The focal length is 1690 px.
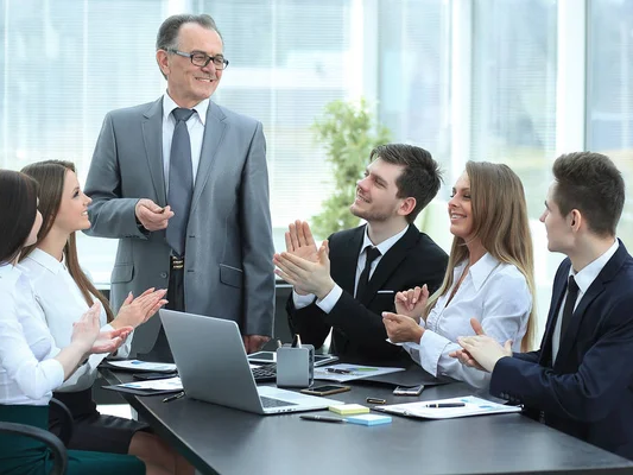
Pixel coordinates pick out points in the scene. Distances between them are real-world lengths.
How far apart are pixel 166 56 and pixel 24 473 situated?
8.14 ft

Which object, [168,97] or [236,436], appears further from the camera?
[168,97]

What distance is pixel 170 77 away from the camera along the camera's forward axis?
631cm

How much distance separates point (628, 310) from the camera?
4169 mm

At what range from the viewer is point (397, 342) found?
5302 millimetres

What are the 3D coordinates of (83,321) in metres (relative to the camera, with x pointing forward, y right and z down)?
(4.53, -0.62, 0.22)

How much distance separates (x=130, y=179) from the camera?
20.5 feet

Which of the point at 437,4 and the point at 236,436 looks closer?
the point at 236,436

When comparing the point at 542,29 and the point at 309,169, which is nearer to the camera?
the point at 542,29

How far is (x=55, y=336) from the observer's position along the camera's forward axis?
4.98m

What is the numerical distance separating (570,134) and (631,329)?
6.05 m

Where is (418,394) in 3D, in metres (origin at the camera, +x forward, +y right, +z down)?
(4.67, 0.28, 0.43)

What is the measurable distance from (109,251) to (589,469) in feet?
34.7

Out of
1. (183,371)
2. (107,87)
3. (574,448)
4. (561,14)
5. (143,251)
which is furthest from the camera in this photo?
(107,87)

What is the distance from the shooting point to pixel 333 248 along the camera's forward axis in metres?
6.34

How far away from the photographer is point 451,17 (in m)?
14.1

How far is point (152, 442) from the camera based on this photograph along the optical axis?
5.11m

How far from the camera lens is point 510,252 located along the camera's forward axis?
5.48 meters

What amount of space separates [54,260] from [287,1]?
9388 mm

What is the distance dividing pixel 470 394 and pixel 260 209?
67.1 inches

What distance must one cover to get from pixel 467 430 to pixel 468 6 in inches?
388

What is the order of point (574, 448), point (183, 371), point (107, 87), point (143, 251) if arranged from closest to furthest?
1. point (574, 448)
2. point (183, 371)
3. point (143, 251)
4. point (107, 87)

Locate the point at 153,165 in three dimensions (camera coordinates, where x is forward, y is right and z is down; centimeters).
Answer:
(620, -60, -26)
